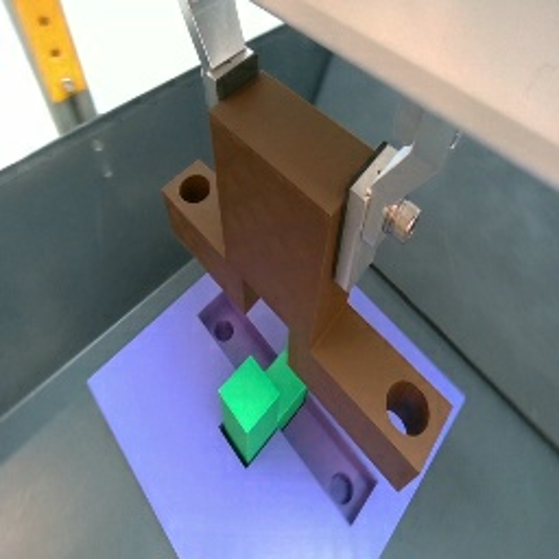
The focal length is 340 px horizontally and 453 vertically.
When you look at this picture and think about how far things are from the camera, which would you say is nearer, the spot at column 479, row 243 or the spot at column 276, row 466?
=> spot at column 276, row 466
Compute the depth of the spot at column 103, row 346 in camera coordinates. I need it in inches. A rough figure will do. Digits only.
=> 14
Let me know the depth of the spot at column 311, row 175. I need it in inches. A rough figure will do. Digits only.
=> 4
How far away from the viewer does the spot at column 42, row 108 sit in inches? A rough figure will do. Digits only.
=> 12
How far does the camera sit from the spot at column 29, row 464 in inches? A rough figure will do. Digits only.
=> 12
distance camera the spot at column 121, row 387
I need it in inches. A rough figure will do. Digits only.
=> 11
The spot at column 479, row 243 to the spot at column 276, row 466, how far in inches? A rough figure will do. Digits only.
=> 11
